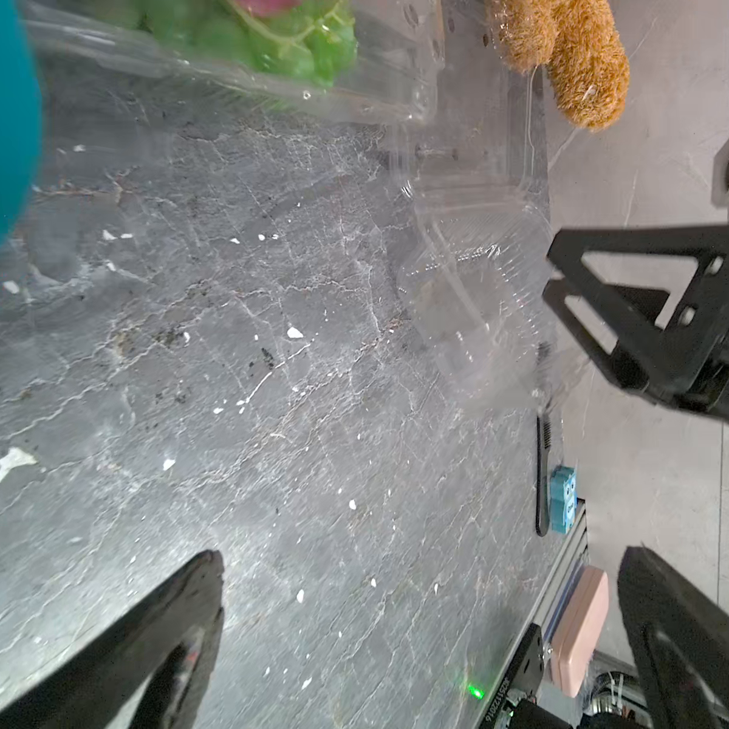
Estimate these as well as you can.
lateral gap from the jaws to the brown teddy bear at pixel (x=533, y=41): 8.4 centimeters to the right
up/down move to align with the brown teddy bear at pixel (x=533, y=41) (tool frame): 14.4 centimeters up
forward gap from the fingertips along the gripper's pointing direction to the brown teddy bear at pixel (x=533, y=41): 31.7 centimeters
